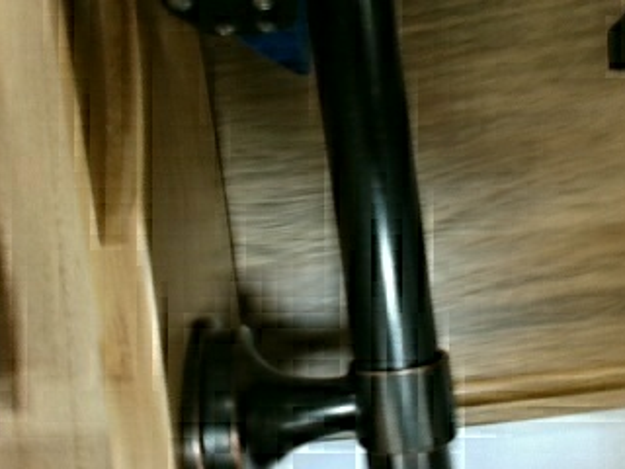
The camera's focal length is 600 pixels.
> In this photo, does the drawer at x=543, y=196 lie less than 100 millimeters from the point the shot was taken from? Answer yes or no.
No
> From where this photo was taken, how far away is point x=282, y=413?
About 147 millimeters from the camera.
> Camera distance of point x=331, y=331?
About 216 millimeters from the camera.
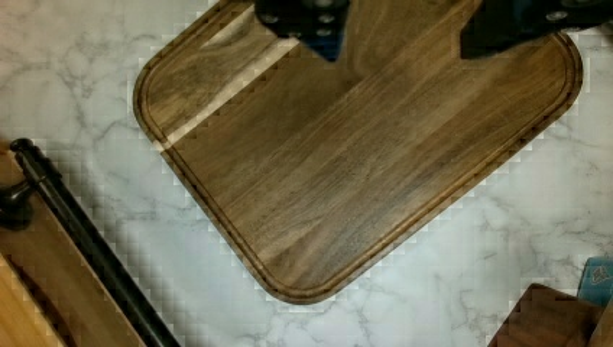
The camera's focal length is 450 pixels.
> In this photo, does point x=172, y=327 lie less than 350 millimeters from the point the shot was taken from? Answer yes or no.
No
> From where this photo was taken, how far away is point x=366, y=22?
About 460 millimeters from the camera.
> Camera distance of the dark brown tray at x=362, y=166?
About 446 millimeters from the camera.
